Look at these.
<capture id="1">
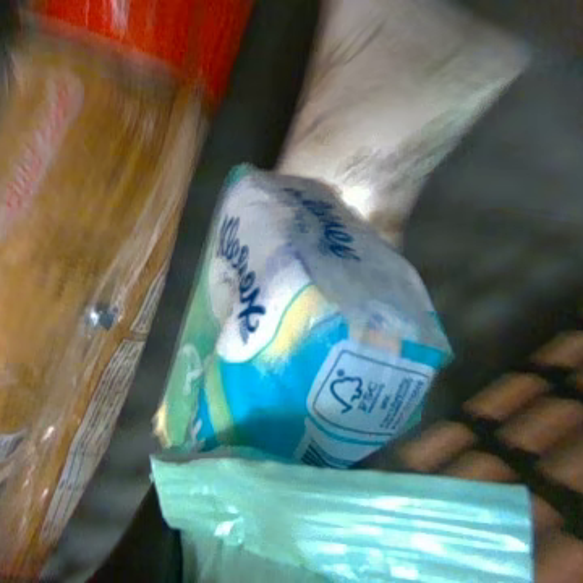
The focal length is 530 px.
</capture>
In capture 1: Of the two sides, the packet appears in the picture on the left.
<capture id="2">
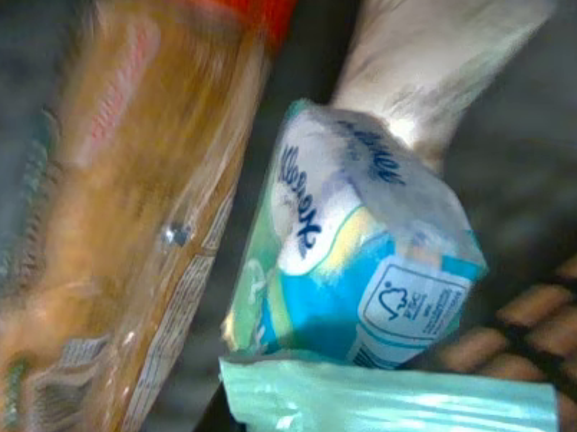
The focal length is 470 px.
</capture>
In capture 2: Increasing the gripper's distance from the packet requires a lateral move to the right.
